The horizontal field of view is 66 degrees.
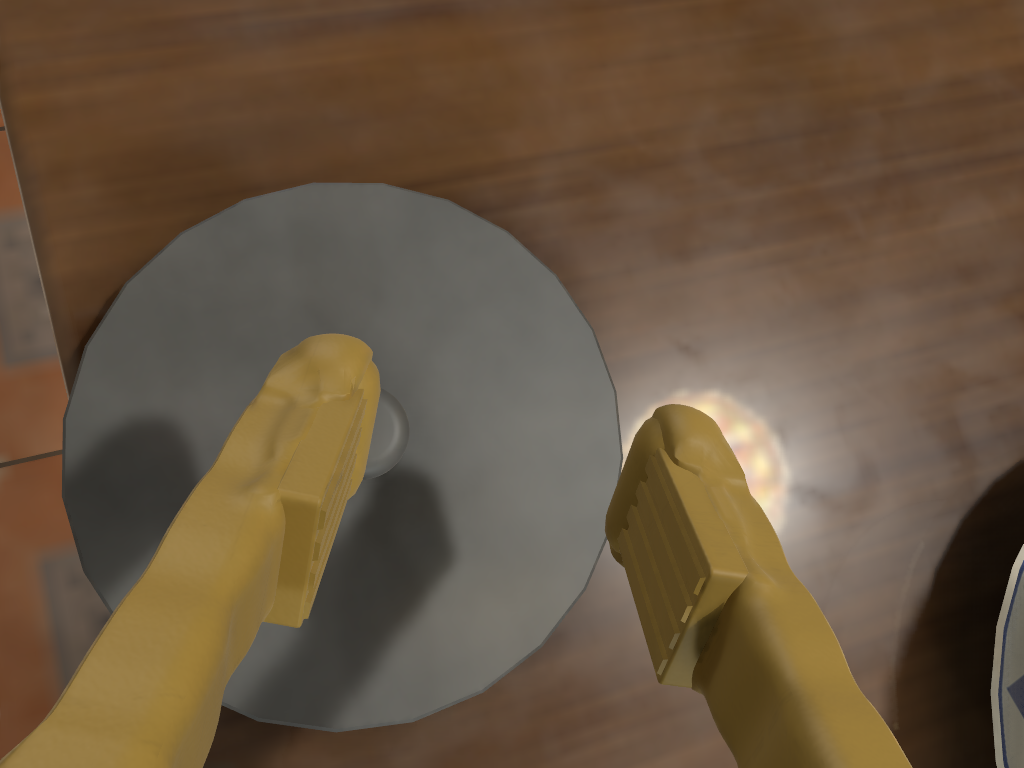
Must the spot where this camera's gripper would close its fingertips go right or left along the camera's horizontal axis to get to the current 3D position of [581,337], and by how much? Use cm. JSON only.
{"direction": "right", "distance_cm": 2.1}

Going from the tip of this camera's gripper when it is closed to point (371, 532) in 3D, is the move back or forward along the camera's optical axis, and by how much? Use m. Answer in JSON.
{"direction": "forward", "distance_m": 0.060}

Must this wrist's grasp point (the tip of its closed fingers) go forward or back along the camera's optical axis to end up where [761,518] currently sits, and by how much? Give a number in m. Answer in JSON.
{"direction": "back", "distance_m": 0.018}

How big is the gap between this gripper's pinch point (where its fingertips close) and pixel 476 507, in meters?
0.07

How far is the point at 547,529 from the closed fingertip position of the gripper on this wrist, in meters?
0.07

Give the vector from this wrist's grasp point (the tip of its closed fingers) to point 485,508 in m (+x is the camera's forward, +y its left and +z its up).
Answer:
(0.066, 0.004, -0.021)

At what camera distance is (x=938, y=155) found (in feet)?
0.88

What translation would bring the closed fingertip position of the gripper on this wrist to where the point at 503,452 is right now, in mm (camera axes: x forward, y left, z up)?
(70, 0, -7)

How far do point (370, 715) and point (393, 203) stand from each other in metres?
0.13

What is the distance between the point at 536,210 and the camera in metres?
0.23

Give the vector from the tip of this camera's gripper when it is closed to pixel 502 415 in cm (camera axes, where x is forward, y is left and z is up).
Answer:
(7.2, 0.0, 0.3)

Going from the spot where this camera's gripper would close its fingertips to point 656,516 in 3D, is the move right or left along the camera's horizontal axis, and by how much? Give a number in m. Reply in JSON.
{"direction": "right", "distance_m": 0.025}

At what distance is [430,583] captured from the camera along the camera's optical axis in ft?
0.64

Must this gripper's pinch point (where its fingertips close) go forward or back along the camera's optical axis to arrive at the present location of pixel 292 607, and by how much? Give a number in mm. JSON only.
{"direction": "back", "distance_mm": 34}

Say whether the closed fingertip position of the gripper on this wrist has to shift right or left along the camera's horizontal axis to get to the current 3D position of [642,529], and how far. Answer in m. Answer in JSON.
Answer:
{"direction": "right", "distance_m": 0.023}

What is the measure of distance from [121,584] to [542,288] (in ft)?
0.42

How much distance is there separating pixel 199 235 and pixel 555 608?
0.432 feet

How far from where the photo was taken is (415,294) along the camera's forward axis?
0.682 feet

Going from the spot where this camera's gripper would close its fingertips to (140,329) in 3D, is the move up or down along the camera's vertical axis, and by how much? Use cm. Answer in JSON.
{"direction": "up", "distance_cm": 2.5}

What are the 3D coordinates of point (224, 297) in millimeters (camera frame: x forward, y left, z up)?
(198, 73, 22)
